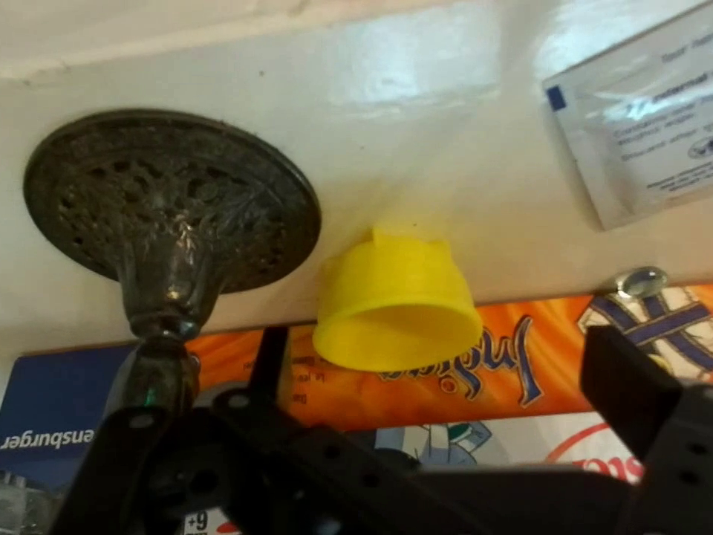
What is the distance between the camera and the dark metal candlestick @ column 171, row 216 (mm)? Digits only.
157
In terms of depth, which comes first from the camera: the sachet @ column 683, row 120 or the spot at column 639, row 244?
sachet @ column 683, row 120
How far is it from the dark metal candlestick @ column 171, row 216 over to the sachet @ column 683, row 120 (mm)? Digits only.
144
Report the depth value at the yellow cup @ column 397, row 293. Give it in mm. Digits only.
167
